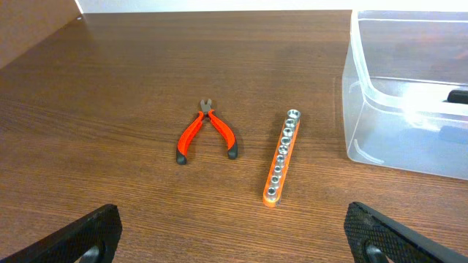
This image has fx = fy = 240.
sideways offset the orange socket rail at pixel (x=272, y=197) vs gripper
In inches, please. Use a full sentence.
The lateral move that lines the hand up with the orange socket rail is 1.4 inches to the right.
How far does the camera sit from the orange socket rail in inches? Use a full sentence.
Along the camera's viewing axis, the orange socket rail is 9.0 inches out.
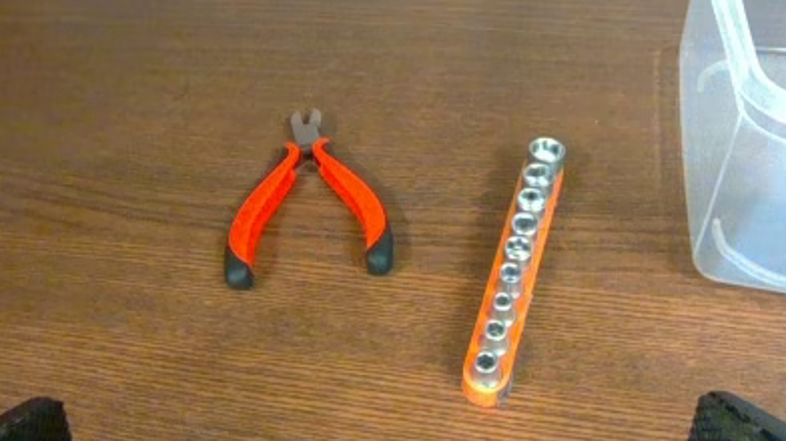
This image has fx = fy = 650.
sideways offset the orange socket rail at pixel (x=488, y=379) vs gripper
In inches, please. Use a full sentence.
The lateral move that lines the hand up with the orange socket rail is 1.4 inches to the right.
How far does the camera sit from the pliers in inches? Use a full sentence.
Along the camera's viewing axis, the pliers are 12.6 inches out.
